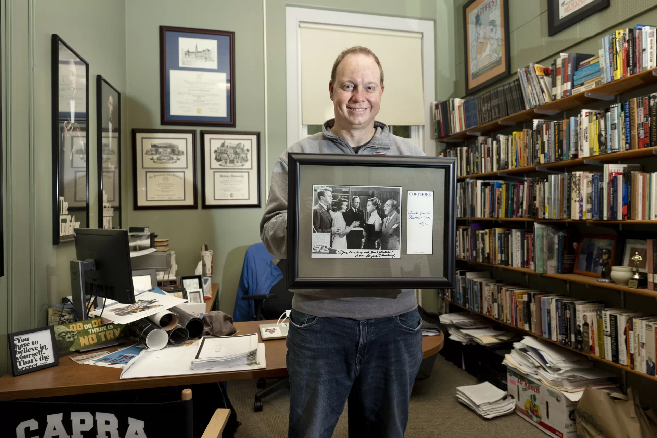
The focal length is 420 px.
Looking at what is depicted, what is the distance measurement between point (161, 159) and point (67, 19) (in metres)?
1.33

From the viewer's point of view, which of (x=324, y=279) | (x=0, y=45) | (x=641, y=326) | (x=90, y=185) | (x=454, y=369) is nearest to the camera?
(x=324, y=279)

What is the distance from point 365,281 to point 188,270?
2736 millimetres

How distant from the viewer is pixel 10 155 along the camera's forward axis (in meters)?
1.62

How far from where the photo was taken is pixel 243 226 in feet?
11.5

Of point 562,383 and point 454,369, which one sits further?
point 454,369

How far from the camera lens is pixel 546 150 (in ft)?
8.26

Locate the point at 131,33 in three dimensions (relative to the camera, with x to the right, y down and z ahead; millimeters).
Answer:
(-1549, -1458, 3295)

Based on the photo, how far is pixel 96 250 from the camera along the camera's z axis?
5.46 feet

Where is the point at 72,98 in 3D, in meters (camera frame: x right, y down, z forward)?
(-1.33, -0.63, 2.17)

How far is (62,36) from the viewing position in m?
2.12

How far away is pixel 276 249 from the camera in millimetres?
1092

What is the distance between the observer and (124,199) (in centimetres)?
325

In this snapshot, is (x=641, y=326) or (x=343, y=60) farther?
(x=641, y=326)

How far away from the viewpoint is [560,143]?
241cm

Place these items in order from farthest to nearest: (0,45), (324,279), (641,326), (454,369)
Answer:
(454,369)
(641,326)
(0,45)
(324,279)

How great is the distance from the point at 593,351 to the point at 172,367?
6.79 feet

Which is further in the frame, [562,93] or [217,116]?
[217,116]

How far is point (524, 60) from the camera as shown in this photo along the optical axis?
9.90 feet

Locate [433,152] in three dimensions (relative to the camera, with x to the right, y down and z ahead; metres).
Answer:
(0.97, -0.61, 3.87)

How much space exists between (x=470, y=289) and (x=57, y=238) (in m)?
2.75

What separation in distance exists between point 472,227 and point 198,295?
2082 millimetres

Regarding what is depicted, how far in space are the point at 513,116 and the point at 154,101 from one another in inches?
106
